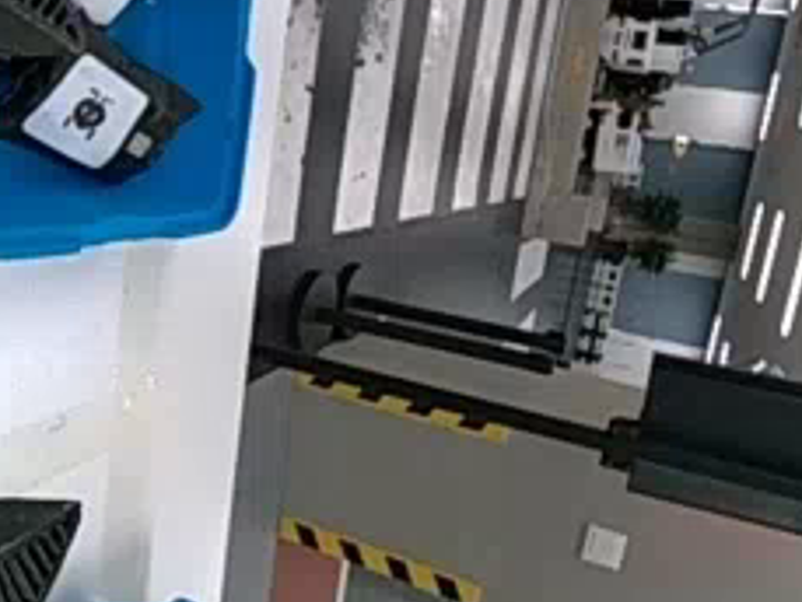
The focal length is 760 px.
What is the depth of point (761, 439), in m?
1.617
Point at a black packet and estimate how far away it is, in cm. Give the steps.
Pixel: (85, 106)
Edges: (64, 159), (110, 42)
Span in the image = sqrt((110 - 64)^2 + (159 - 42)^2) = 126 px
True span: about 7.5 cm
Depth = focal length * true span / span in the image = 760 * 7.5 / 126 = 45.2 cm
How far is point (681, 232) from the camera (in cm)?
1266.2
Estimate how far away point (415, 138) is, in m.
3.493
